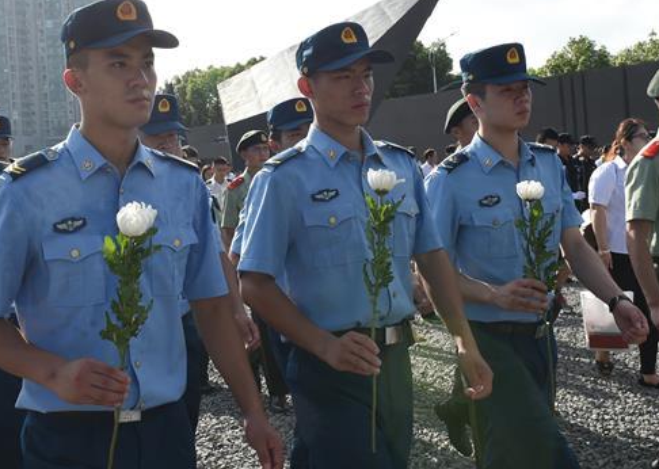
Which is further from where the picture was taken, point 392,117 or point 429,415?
point 392,117

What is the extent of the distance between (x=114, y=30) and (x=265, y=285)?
108 centimetres

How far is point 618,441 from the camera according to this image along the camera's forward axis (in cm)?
691

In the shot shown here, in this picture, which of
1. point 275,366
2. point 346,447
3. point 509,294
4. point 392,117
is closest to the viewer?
point 346,447

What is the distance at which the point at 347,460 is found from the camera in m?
3.19

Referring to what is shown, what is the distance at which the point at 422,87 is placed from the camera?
73.7 meters

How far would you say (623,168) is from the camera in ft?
28.9

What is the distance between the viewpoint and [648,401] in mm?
7951

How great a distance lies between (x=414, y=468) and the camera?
6.61 meters

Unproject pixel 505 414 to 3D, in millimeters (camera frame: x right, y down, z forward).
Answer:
(663, 678, 3812)

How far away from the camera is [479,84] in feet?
14.5

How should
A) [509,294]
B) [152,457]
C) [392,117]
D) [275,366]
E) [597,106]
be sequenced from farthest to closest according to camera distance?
[392,117]
[597,106]
[275,366]
[509,294]
[152,457]

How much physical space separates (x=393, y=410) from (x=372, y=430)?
0.57 feet

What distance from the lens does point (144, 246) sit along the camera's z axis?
2.56 metres

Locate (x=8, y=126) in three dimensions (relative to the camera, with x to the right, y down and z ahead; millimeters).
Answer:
(-2807, -942, 8462)

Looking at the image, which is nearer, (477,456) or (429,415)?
(477,456)

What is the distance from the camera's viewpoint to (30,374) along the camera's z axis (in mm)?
2528

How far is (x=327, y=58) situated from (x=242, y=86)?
660 inches

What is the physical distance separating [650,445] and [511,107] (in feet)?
11.1

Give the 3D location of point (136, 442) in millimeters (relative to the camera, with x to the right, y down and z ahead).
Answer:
(-519, 557, 2648)

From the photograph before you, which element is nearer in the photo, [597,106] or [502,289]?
[502,289]

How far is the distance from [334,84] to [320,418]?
49.6 inches

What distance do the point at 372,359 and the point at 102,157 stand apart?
103cm
